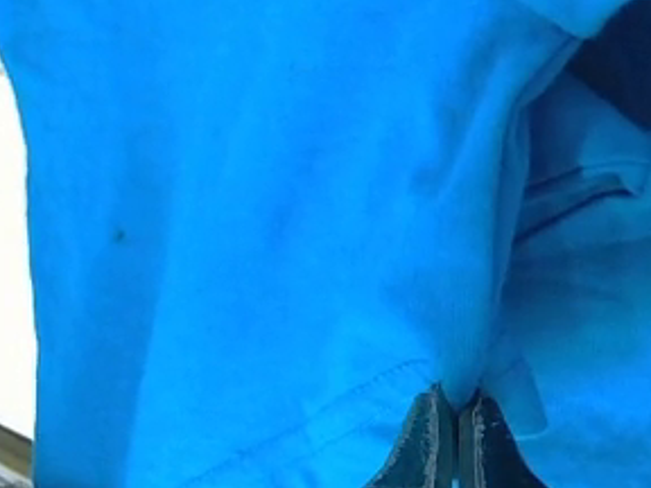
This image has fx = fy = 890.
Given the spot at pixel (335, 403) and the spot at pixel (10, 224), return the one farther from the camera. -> the spot at pixel (10, 224)
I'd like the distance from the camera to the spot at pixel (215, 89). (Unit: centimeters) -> about 20.1 cm
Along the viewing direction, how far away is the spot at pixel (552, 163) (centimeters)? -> about 14.6 cm
